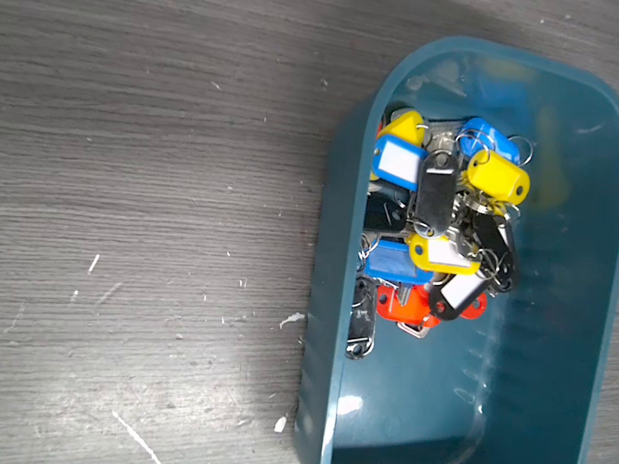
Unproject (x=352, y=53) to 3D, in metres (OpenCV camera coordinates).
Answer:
(0.022, -0.093, 0.255)

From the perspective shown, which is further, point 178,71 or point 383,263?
point 383,263

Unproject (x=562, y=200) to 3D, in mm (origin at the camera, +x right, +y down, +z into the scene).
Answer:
(148, -16, 279)

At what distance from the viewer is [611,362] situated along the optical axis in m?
0.356

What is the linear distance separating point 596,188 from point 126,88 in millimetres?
258

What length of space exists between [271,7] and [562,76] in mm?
148

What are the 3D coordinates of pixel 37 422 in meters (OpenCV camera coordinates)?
(-0.139, 0.091, 0.196)

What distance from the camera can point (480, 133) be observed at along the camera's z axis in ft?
0.908

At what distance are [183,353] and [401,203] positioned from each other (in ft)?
0.482

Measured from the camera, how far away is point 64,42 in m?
0.195

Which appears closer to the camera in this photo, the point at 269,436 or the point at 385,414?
the point at 269,436

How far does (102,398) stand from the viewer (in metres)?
0.208

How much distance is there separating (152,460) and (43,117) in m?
0.177

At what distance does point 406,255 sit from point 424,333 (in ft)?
0.173

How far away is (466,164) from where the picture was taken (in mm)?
281

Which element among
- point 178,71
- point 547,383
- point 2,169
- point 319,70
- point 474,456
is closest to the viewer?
point 2,169

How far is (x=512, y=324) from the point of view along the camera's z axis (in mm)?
294

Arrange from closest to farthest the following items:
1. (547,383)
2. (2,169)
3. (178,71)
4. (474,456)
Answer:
1. (2,169)
2. (178,71)
3. (547,383)
4. (474,456)

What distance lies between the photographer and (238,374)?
0.238 meters

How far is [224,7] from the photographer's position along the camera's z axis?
224 millimetres

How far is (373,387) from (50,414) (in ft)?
0.612

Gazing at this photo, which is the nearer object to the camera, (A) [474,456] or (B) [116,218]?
(B) [116,218]

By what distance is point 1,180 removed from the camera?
0.186 meters
